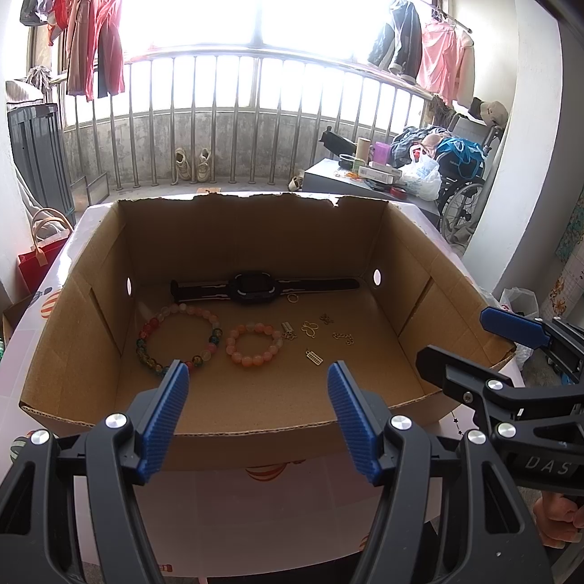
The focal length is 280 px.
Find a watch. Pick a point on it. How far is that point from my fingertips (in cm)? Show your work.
Where the fingertips would meet: at (254, 374), depth ≈ 13.1 cm
Watch: at (248, 286), depth ≈ 30.9 cm
Ahead = object depth - fingertip depth = 30.9 - 13.1 = 17.8 cm
Right of the fingertips ≈ -0.7 cm
Down from the fingertips ≈ -5.3 cm
Distance = √(ahead² + right² + down²) = √(17.8² + (-0.7)² + (-5.3)²) = 18.6 cm
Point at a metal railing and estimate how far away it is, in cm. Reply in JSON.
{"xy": [385, 81], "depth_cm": 133.0}
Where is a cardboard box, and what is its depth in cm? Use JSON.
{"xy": [268, 414], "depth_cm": 21.4}
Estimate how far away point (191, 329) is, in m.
0.275
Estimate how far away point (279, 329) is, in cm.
27.7
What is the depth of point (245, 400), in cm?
22.3
